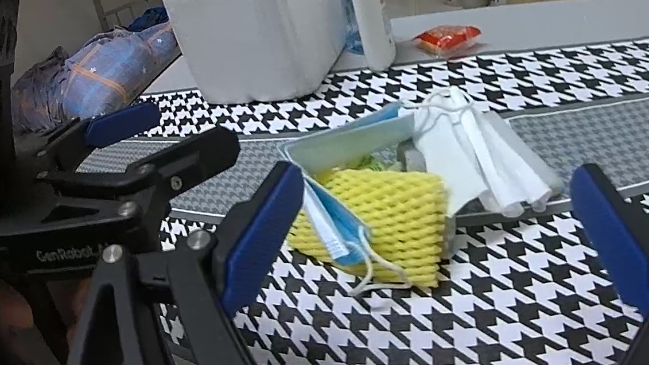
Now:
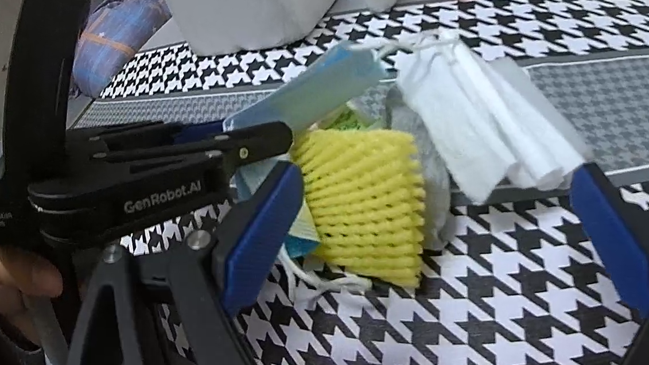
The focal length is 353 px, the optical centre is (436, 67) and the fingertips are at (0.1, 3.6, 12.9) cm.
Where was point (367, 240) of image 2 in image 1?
[396, 256]
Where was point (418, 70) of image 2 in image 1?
[425, 124]
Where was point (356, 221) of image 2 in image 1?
[385, 241]
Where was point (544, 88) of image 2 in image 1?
[523, 135]
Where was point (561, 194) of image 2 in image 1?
[537, 215]
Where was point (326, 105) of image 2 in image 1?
[352, 153]
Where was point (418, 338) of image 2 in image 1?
[437, 325]
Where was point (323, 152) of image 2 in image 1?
[355, 189]
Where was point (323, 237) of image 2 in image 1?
[356, 255]
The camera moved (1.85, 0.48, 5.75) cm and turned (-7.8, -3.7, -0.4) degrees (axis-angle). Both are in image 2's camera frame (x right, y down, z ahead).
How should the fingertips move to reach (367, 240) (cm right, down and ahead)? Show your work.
In image 1: (396, 256)
Lens distortion: large, but it has little effect on this depth
Corrected for the turn = (396, 256) rotated by (7.8, 3.7, 0.4) degrees = (420, 197)
Shift in x = 420 - 367 = 53 px
Pixels from centre = 420 - 436 = -16 px
Depth = (focal length * move right - pixels from centre * move ahead) / shift = (353 * 1.85 - (-16) * 5.75) / 53 = (653.05 - (-92)) / 53 = 745.05 / 53 = 14.1 cm
Right of the camera ~ -3.0 cm
Down from the camera ~ 7.7 cm
From the fingertips = (right, down, depth) - fingertips = (-3.0, 7.7, 14.1) - (0.1, 3.6, 12.9) = (-3.1, 4.1, 1.2) cm
Is that point where the fingertips would close? no
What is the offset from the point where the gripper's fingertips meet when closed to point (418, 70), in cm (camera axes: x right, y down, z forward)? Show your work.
In image 1: (425, 124)
Lens distortion: small
Corrected for the turn = (425, 124) rotated by (7.8, 3.7, 0.4) degrees = (448, 75)
Shift in x = 448 - 418 = 30 px
Pixels from centre = 448 - 436 = 12 px
Depth = (focal length * move right - pixels from centre * move ahead) / shift = (353 * 1.85 - 12 * 5.75) / 30 = (653.05 - 69) / 30 = 584.05 / 30 = 19.5 cm
Right of the camera = (x - centre x) * depth / focal length = (418 - 436) * 19.5 / 353 = -1.0 cm
Down from the camera = (y - centre y) * depth / focal length = (70 - 67) * 19.5 / 353 = 0.2 cm
From the fingertips = (right, down, depth) - fingertips = (-1.0, 0.2, 19.5) - (0.1, 3.6, 12.9) = (-1.1, -3.4, 6.6) cm
Is that point where the fingertips would close? no
